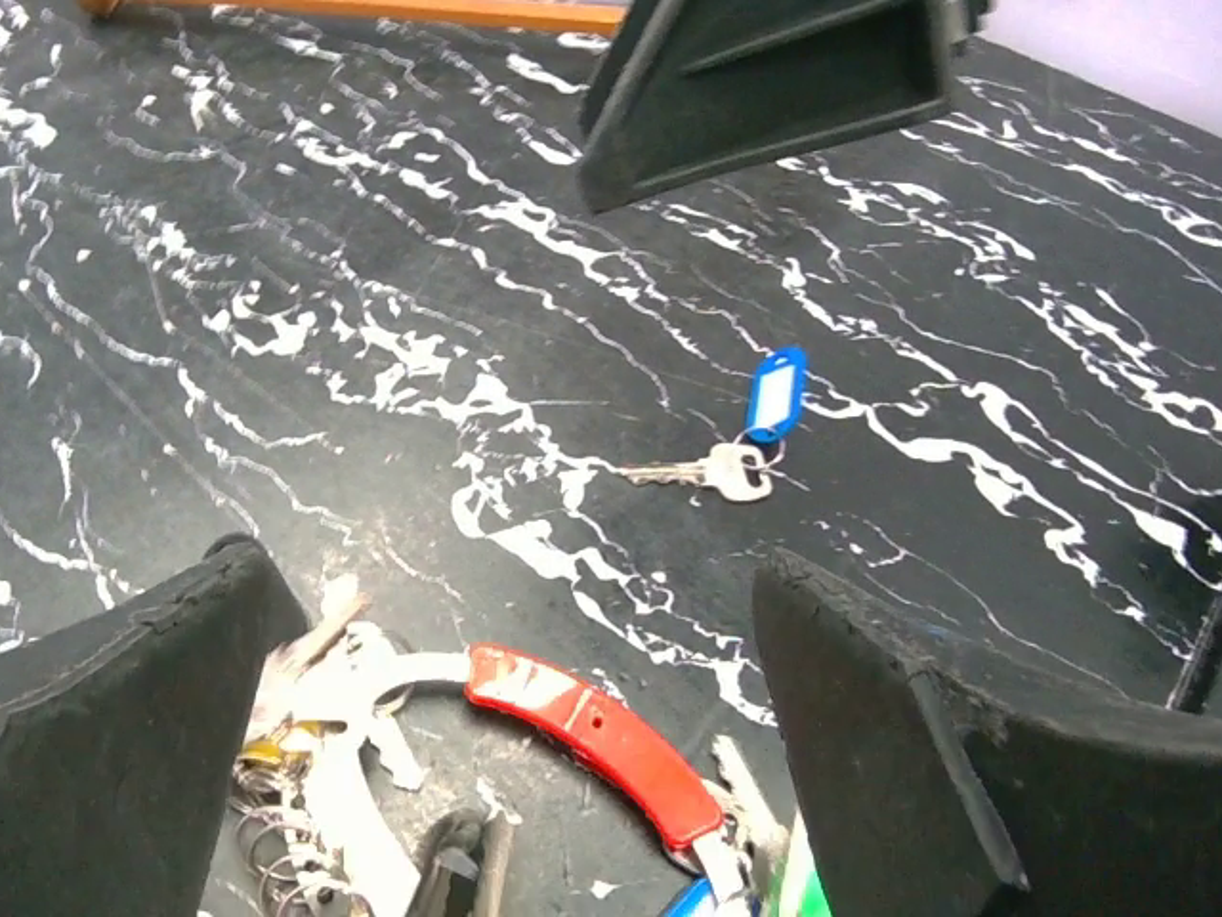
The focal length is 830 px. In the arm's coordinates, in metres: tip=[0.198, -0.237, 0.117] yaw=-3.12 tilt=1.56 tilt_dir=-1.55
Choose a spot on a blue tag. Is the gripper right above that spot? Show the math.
Blue tag: pixel (783, 371)
Where the gripper would land: (478, 766)
Error right in the image ≈ 0.113 m
Error up in the image ≈ 0.153 m
Image right, in the arm's axes = (cos(yaw), sin(yaw)) = (cos(-3.12), sin(-3.12)) = (-1.000, -0.022)
Image up, in the arm's axes = (-sin(yaw), cos(yaw)) = (0.022, -1.000)
Move = error right * image right + error up * image up = 0.113 * (-1.000, -0.022) + 0.153 * (0.022, -1.000) = (-0.110, -0.155) m
Target = tip + move = (0.198, -0.237) + (-0.110, -0.155) = (0.088, -0.392) m
Distance to move = sqrt((-0.110)^2 + (-0.155)^2) = 0.190 m
Lined up (within 0.02 m)? 0.190 >= 0.02, so no
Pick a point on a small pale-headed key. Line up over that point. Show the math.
Small pale-headed key: pixel (720, 469)
Where the gripper would land: (478, 766)
Error right in the image ≈ 0.084 m
Error up in the image ≈ 0.110 m
Image right, in the arm's axes = (cos(yaw), sin(yaw)) = (cos(-3.12), sin(-3.12)) = (-1.000, -0.022)
Image up, in the arm's axes = (-sin(yaw), cos(yaw)) = (0.022, -1.000)
Move = error right * image right + error up * image up = 0.084 * (-1.000, -0.022) + 0.110 * (0.022, -1.000) = (-0.082, -0.112) m
Target = tip + move = (0.198, -0.237) + (-0.082, -0.112) = (0.116, -0.349) m
Distance to move = sqrt((-0.082)^2 + (-0.112)^2) = 0.139 m
Lined up to begin with (within 0.02 m)? 0.139 >= 0.02, so no
